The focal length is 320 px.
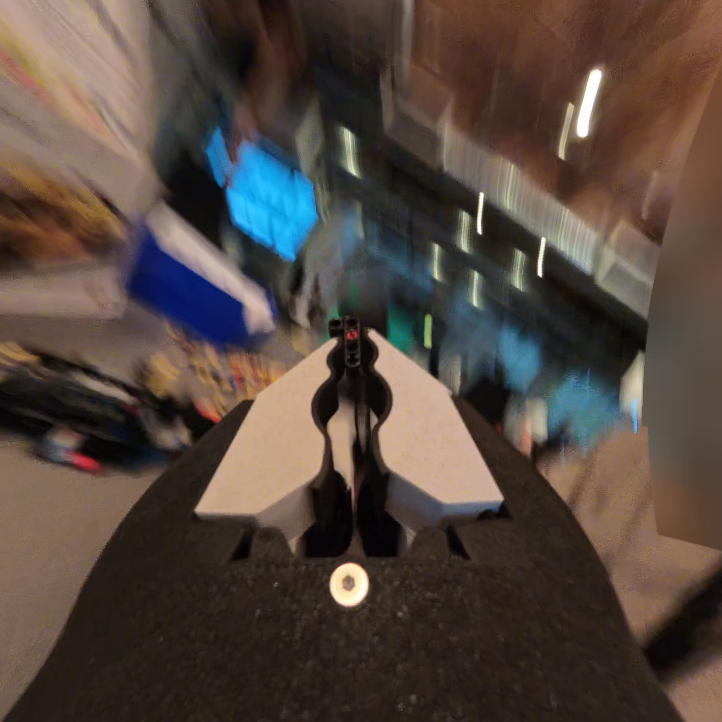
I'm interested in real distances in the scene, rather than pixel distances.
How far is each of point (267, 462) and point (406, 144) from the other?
4.892 m

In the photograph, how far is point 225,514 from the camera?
6.3cm

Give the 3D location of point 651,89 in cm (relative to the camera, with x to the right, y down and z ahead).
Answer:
(228.7, -212.6, 256.6)

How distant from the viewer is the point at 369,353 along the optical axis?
0.411ft

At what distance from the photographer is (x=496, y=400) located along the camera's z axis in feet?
8.506

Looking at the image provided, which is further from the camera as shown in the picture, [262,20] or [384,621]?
[262,20]

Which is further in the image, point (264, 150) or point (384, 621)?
point (264, 150)

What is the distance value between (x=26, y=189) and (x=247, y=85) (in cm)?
476.7

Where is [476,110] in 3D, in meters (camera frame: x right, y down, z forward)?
(1.271, -2.733, 3.554)

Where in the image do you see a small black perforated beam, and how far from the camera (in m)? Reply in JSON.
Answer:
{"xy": [346, 329], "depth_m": 0.139}

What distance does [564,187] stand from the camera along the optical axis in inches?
142.82

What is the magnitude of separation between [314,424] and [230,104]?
5124 mm

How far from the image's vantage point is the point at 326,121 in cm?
456.6

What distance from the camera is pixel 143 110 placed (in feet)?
1.433

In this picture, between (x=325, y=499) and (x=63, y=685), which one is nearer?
(x=63, y=685)

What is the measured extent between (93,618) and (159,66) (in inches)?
201.93

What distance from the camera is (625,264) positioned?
11.683 ft

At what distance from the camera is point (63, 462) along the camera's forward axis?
19.2cm
